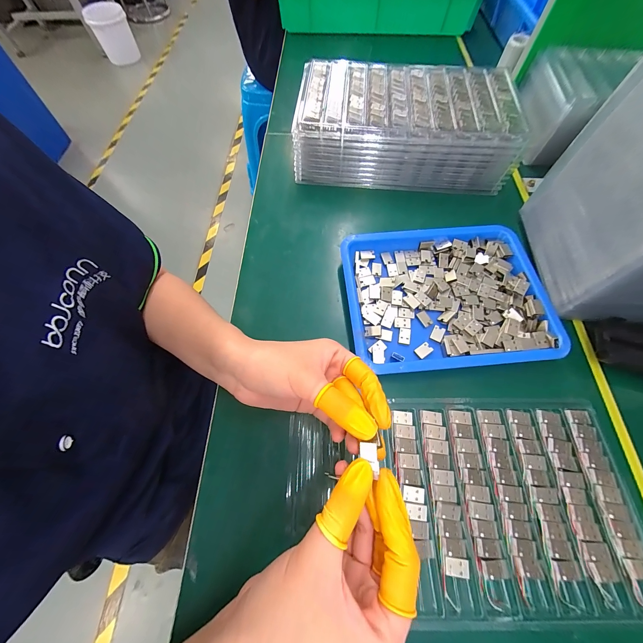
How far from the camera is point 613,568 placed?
0.690ft

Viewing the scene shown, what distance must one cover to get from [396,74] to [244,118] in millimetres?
1057

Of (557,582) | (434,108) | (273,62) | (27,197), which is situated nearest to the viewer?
(27,197)

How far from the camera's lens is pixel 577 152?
0.952ft

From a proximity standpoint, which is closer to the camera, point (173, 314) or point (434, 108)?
point (173, 314)

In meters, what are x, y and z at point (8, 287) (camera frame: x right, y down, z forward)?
(-0.190, -0.021, 0.164)

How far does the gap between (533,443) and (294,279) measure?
29.6 cm

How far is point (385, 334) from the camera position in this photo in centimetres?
29.5

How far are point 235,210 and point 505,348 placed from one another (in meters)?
1.50

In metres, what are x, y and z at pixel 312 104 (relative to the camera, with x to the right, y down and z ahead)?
(-0.012, -0.290, 0.361)

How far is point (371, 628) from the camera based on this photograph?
13.0 cm

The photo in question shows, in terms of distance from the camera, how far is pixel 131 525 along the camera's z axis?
11.74 inches

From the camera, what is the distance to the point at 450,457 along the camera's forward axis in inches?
9.61

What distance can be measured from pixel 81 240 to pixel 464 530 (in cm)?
38.9

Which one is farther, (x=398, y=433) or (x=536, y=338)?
(x=536, y=338)

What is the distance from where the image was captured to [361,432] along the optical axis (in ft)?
0.55

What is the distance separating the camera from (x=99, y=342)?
0.736ft

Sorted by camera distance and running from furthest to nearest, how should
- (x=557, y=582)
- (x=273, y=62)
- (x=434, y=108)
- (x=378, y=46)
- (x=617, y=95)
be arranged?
(x=273, y=62)
(x=378, y=46)
(x=434, y=108)
(x=617, y=95)
(x=557, y=582)

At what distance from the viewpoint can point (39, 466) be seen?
7.02 inches

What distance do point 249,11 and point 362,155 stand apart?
36.04 inches

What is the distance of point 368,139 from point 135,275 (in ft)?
1.03

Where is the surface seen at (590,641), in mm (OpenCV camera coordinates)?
(197, 235, 198)

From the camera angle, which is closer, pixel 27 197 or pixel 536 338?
pixel 27 197
